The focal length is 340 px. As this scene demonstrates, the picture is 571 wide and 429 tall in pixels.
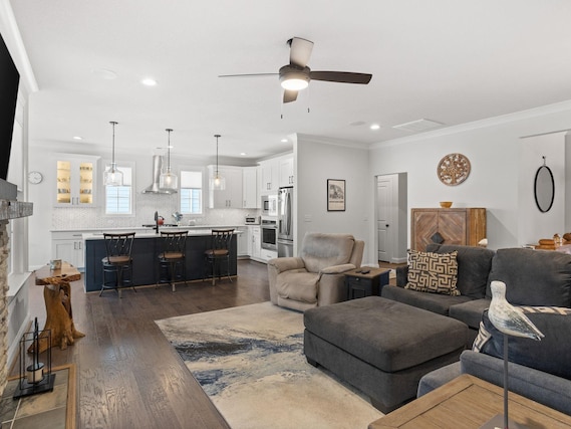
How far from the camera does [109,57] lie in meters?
3.09

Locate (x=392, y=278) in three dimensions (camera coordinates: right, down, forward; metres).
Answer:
(1.90, 1.14, 6.11)

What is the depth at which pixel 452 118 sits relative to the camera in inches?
211

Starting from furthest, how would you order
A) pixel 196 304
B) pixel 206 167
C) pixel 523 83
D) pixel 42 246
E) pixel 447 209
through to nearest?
1. pixel 206 167
2. pixel 42 246
3. pixel 447 209
4. pixel 196 304
5. pixel 523 83

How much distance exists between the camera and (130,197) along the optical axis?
7897 mm

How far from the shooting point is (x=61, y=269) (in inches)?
137

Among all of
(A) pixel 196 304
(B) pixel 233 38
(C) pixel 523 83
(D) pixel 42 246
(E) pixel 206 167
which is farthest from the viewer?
(E) pixel 206 167

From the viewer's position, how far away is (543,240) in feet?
15.9

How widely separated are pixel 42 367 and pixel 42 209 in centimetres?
570

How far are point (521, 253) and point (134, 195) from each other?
750cm

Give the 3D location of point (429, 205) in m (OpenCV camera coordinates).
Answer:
(2.67, -0.17, 6.44)

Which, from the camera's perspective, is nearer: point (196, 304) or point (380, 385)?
point (380, 385)

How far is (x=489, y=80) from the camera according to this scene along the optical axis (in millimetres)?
3825

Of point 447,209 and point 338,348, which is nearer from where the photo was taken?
point 338,348

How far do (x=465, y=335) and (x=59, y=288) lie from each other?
378 cm

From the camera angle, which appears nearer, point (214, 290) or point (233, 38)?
point (233, 38)

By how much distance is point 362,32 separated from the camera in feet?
9.02

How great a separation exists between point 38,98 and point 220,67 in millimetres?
2667

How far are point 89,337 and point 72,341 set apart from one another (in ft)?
0.64

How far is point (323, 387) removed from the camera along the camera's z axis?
2552 millimetres

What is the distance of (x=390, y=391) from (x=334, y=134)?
5.01 m

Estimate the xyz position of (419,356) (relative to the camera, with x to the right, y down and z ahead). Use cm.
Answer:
(90, 95, 231)

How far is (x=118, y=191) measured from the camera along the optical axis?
7.76 meters
